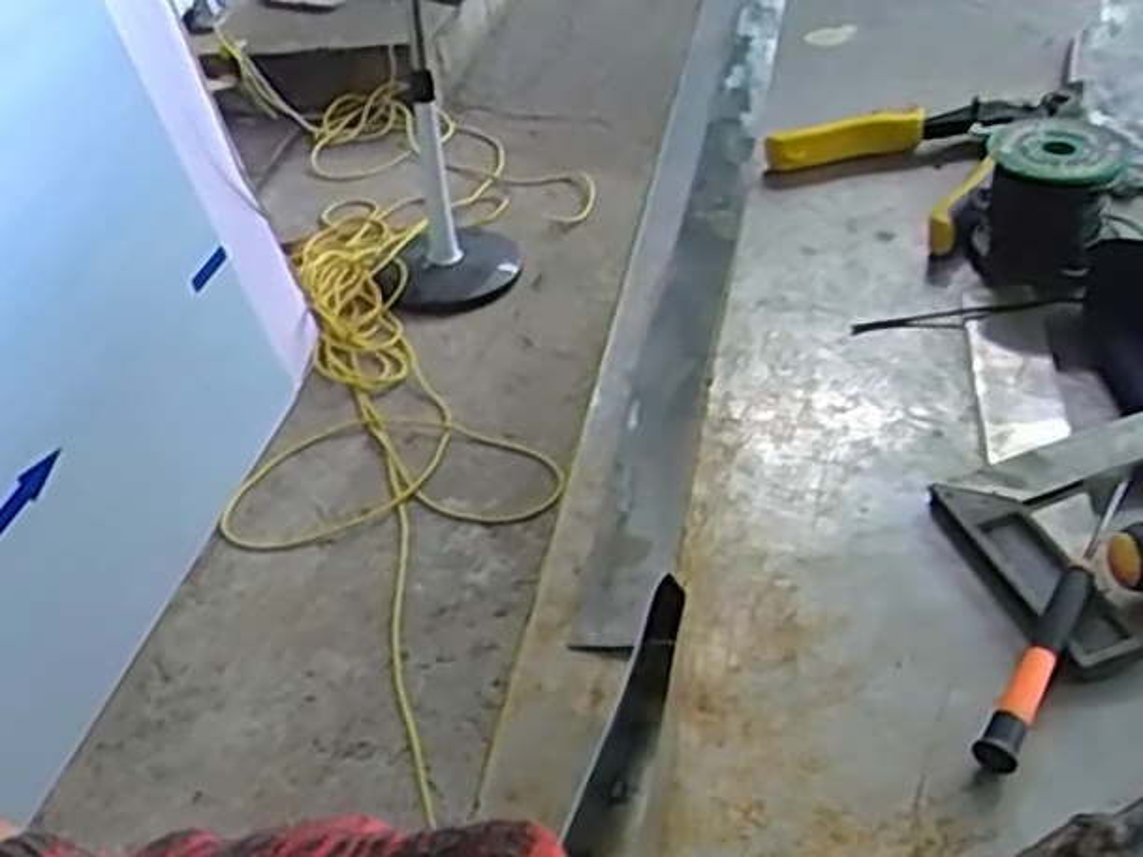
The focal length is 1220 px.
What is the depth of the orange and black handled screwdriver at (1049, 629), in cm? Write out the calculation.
Edge pixels: (1129, 486), (986, 772)
True span parallel to the image plane ≈ 12.1 cm
Apparent span = √((1129 − 986)² + (772 − 486)²) = 320 px
Distance from the camera = focal length × true span / apparent span = 1220 × 12.1 / 320 = 46.1 cm
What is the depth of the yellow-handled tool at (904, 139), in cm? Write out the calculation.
Edge pixels: (764, 141), (1070, 100)
True span parallel to the image plane ≈ 19.7 cm
Apparent span = √((1070 − 764)² + (141 − 100)²) = 309 px
Distance from the camera = focal length × true span / apparent span = 1220 × 19.7 / 309 = 77.8 cm
